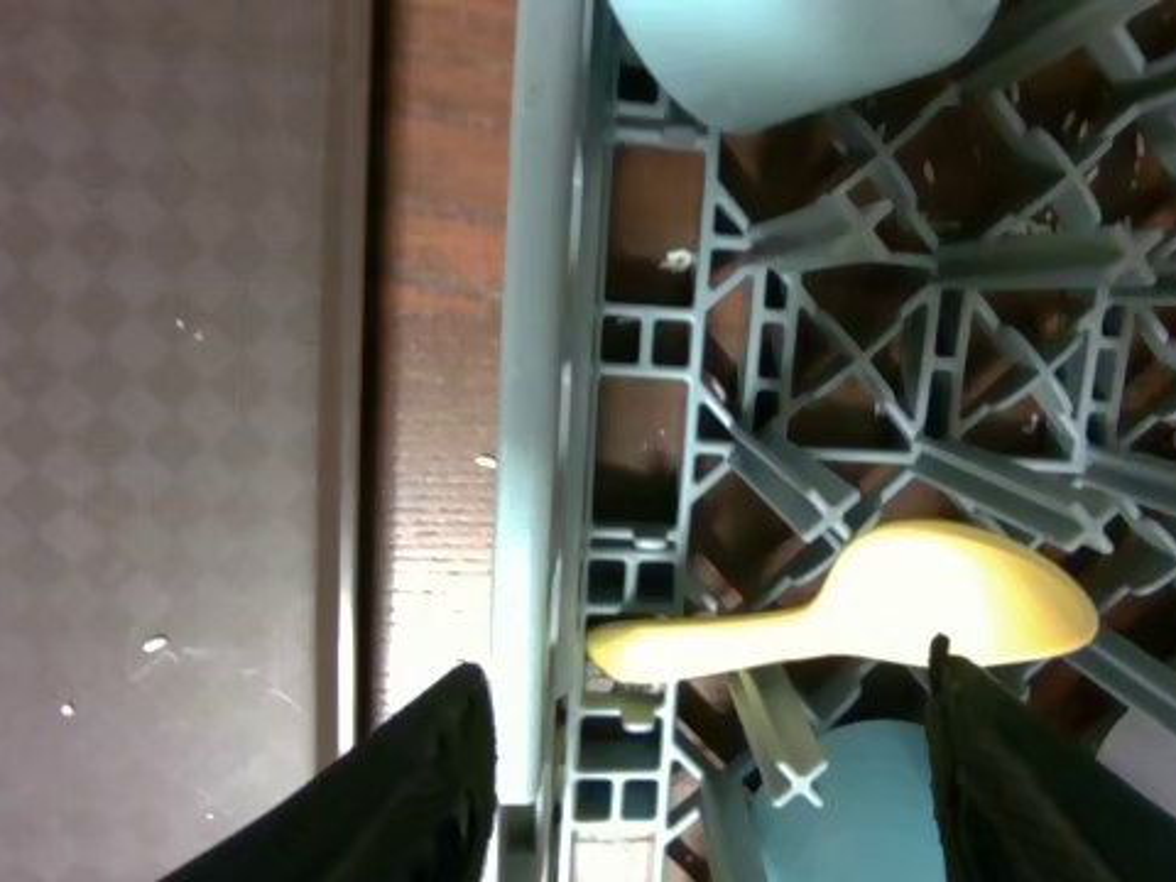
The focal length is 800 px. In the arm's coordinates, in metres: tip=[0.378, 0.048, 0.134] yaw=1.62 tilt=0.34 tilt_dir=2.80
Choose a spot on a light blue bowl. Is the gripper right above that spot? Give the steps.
Light blue bowl: at (858, 841)
Going straight down, the gripper lands at: (634, 505)
Gap right in the image ≈ 0.053 m
Gap up in the image ≈ -0.077 m
Image right, in the arm's axes = (cos(yaw), sin(yaw)) = (cos(1.62), sin(1.62)) = (-0.049, 0.999)
Image up, in the arm's axes = (-sin(yaw), cos(yaw)) = (-0.999, -0.049)
Move = gap right × image right + gap up × image up = 0.053 × (-0.049, 0.999) + (-0.077) × (-0.999, -0.049) = (0.074, 0.057) m
Goal = tip + move = (0.378, 0.048) + (0.074, 0.057) = (0.452, 0.105) m
Distance to move = √(0.074² + 0.057²) = 0.093 m
Lined up (within 0.02 m)? 0.093 ≥ 0.02, so no
